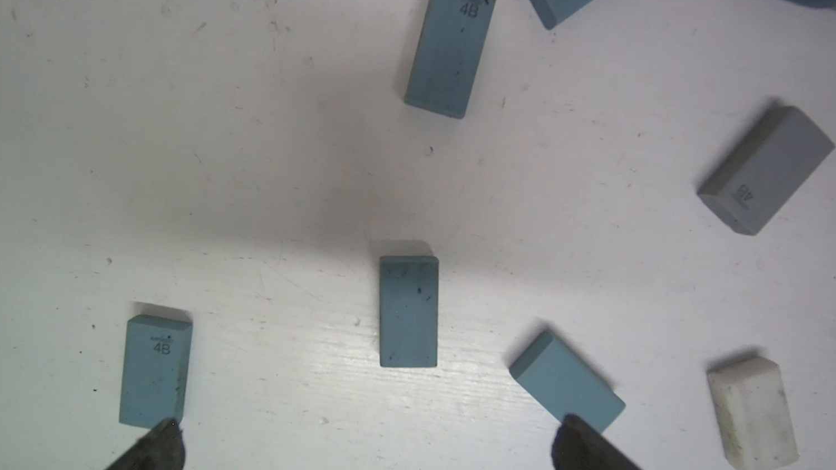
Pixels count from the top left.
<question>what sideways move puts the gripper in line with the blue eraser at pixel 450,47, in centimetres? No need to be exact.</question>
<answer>right 3</answer>
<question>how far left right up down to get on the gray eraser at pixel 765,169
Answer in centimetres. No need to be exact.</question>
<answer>right 16, up 4</answer>
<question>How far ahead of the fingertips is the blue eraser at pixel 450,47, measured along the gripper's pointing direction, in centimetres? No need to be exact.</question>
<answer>10</answer>
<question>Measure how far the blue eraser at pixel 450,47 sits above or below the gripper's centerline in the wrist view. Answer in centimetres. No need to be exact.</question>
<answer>up 8</answer>
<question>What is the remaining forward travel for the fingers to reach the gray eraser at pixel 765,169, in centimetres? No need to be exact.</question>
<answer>8</answer>
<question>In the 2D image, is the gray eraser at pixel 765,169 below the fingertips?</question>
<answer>no</answer>
